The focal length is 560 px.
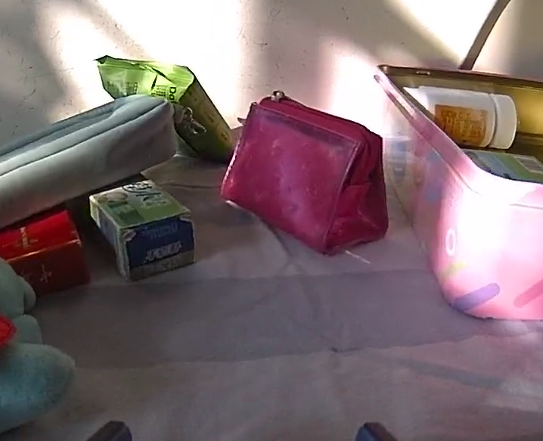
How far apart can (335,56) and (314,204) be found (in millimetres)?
243

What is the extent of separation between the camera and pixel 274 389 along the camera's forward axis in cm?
21.9

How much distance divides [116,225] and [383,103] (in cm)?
26.2

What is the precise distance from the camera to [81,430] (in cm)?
19.4

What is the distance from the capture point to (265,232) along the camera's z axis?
33.7 centimetres

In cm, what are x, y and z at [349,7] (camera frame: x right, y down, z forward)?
(7.0, -19.3, 48.3)

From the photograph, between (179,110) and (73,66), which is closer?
(179,110)

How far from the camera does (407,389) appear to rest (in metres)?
0.22

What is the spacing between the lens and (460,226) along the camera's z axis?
0.26m

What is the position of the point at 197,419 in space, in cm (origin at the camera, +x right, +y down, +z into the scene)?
(-2.8, 7.5, 20.3)

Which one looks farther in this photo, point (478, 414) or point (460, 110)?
point (460, 110)

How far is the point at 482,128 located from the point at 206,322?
343mm

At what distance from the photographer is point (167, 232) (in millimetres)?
286

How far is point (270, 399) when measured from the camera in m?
0.21

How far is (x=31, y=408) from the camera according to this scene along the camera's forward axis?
0.569 feet

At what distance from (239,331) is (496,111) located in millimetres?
353

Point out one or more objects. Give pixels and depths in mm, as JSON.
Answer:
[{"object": "table", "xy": [255, 361], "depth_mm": 234}, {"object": "green packet", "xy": [207, 122], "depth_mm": 407}, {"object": "red box", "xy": [39, 259], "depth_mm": 267}, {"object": "green-and-white carton", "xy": [146, 228], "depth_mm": 279}, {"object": "light blue pencil case", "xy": [13, 179], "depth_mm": 283}, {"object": "magenta pouch", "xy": [308, 187], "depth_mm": 314}]

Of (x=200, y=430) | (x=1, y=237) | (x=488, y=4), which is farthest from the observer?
(x=488, y=4)
